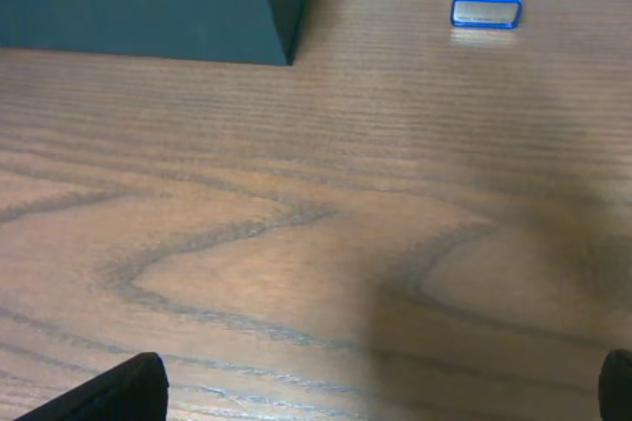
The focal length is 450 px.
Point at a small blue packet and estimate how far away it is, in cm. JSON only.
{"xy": [486, 6], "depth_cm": 25.1}
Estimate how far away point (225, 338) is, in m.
0.203
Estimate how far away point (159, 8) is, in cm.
23.1
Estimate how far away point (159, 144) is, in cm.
24.6
